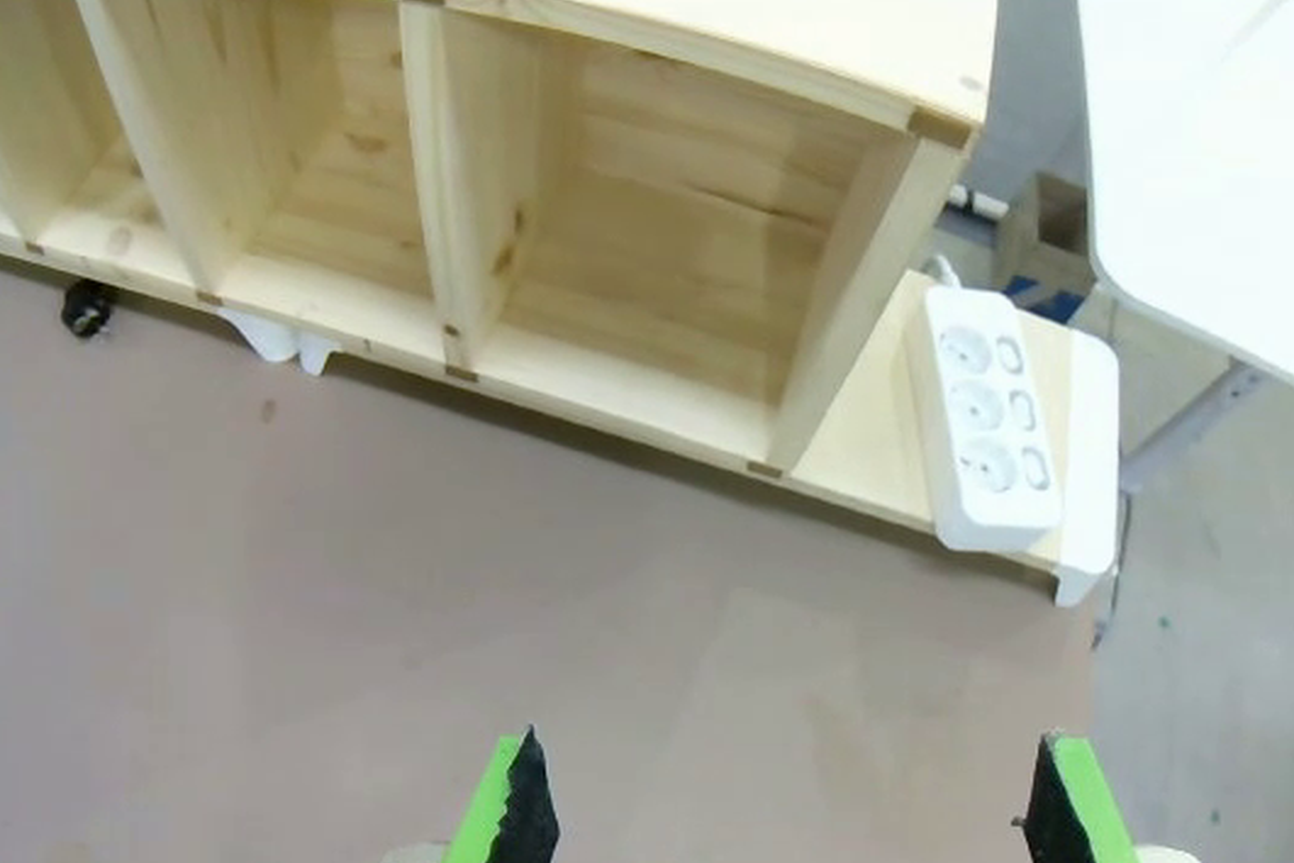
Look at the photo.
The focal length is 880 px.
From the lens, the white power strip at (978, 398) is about 54.0 centimeters away.
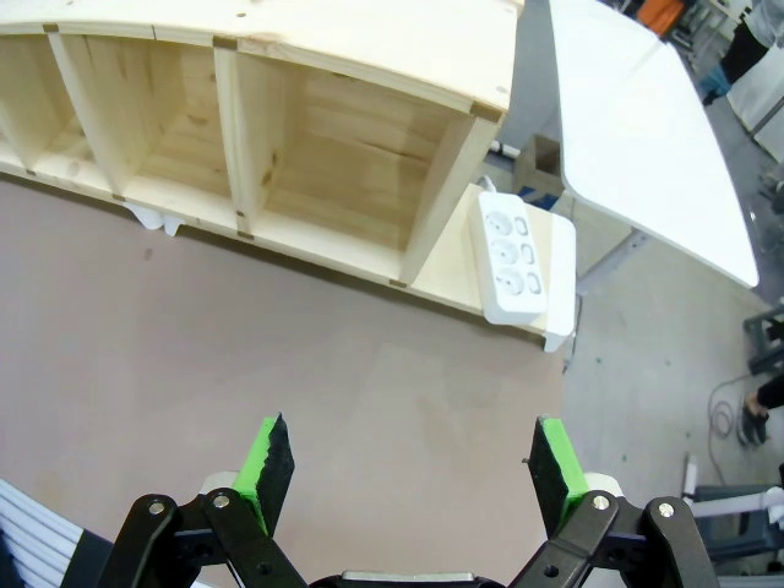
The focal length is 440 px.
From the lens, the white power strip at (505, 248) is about 54.0 centimeters away.
